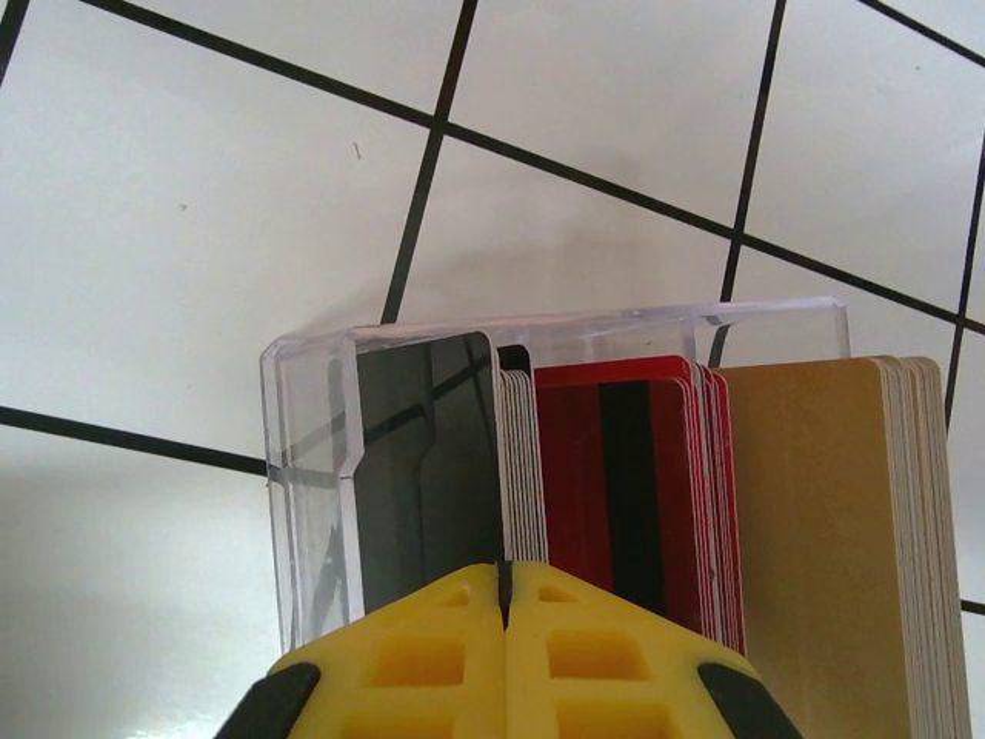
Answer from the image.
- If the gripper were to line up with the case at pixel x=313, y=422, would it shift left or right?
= left
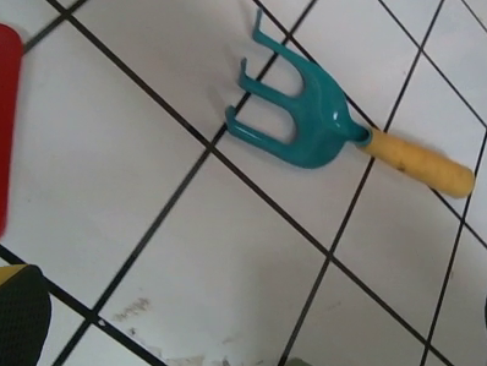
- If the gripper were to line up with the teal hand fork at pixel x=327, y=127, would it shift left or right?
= right
